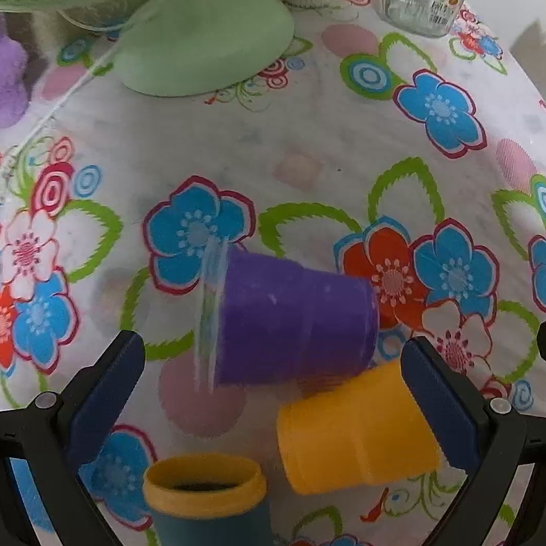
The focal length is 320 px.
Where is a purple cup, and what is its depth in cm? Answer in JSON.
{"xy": [283, 320], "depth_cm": 12.6}
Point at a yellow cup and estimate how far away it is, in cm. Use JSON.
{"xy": [366, 433], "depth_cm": 11.4}
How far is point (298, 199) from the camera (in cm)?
20.8
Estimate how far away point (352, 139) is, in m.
0.22
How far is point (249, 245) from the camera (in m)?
0.20
